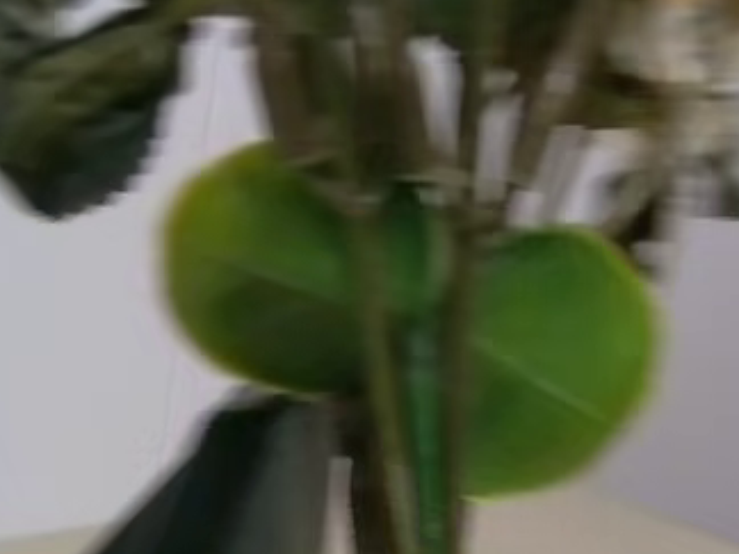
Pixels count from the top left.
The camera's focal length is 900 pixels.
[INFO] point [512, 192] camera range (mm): 98
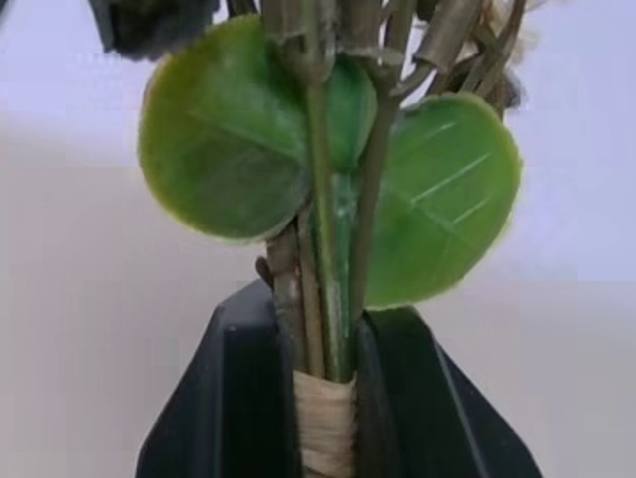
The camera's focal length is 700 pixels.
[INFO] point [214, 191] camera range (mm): 82
